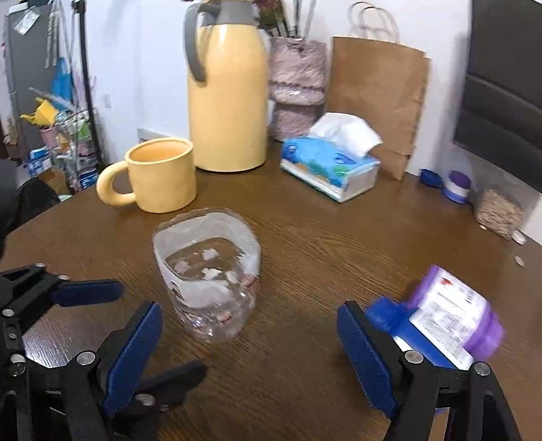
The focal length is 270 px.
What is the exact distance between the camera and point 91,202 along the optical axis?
0.35 metres

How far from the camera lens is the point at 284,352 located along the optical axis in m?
0.20

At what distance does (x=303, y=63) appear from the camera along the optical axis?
46.1 cm

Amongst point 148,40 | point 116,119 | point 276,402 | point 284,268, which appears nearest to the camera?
point 276,402

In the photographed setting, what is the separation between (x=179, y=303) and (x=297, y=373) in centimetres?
10.7

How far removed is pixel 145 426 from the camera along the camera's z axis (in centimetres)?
7.4

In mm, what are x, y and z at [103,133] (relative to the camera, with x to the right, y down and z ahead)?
(-1073, -582, 1422)

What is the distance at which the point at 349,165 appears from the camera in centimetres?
37.2

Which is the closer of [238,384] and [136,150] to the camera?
[238,384]

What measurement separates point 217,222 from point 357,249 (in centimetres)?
19.1

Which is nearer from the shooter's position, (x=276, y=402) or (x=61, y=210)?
(x=276, y=402)

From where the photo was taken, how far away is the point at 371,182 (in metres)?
0.43

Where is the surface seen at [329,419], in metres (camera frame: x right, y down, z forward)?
(0.046, 0.144, 0.153)

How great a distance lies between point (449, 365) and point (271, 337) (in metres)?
0.14

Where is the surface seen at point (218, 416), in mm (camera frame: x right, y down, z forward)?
(-34, 138, 149)

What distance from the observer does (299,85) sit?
488 mm

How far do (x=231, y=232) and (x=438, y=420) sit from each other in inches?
9.17

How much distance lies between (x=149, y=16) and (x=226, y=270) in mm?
1129

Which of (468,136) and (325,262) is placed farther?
(468,136)

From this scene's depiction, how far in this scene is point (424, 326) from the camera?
154mm

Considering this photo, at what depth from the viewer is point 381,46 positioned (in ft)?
1.30

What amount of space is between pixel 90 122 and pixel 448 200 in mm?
989

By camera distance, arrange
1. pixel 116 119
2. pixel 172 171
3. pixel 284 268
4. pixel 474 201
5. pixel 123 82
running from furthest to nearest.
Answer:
1. pixel 116 119
2. pixel 123 82
3. pixel 474 201
4. pixel 172 171
5. pixel 284 268
